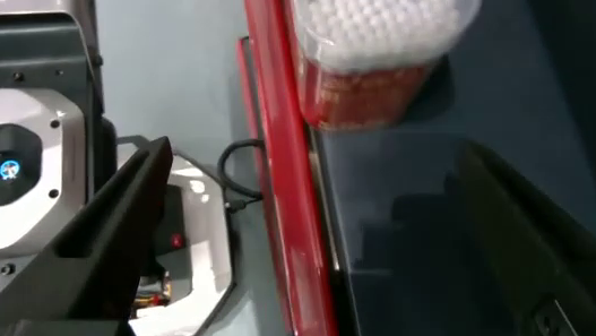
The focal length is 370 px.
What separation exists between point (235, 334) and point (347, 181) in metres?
0.90

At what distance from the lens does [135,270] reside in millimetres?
95

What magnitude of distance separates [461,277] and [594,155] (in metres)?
0.10

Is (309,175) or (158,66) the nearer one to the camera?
(309,175)

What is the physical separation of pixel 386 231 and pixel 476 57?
0.370 ft

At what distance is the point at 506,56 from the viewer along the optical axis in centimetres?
21.1

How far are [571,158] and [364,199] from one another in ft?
0.36

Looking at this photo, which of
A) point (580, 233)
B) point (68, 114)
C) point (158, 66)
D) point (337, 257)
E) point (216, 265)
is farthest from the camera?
point (158, 66)

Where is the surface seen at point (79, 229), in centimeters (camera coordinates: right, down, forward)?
(-5.0, 1.4, 8.3)

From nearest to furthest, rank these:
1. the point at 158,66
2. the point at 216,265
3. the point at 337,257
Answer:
the point at 337,257 → the point at 216,265 → the point at 158,66

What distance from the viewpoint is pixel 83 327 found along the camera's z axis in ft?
0.20

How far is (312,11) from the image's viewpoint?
0.13 meters

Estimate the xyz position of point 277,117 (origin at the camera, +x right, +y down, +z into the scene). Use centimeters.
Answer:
(-1.2, -3.0, 21.9)

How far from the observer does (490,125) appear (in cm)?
20.0

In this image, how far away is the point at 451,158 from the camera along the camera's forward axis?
0.643ft

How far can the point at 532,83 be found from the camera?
0.21 m

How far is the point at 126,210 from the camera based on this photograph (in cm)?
9.0

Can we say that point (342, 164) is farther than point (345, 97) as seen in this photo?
Yes

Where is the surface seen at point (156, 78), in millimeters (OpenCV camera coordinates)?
(-452, -285, 1156)

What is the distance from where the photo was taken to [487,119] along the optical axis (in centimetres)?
20.1

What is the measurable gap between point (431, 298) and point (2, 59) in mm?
387

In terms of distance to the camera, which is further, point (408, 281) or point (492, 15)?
point (492, 15)
